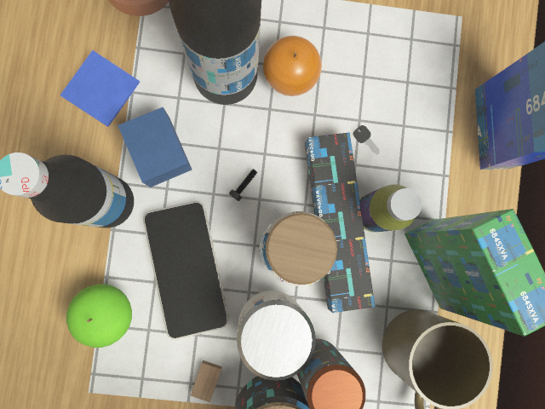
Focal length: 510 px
In terms of depth, which comes first from the camera: the can at pixel <275, 336> or pixel <306, 62>?
Answer:
the can at pixel <275, 336>
Range to the tile at pixel <100, 88>?
Answer:
~23.4 inches
Estimate the camera's range to the block at pixel <155, 147>.
Answer:
~21.6 inches
Of the two, pixel <443, 260> and pixel <542, 334>, which is closest to the camera?
Answer:
pixel <443, 260>
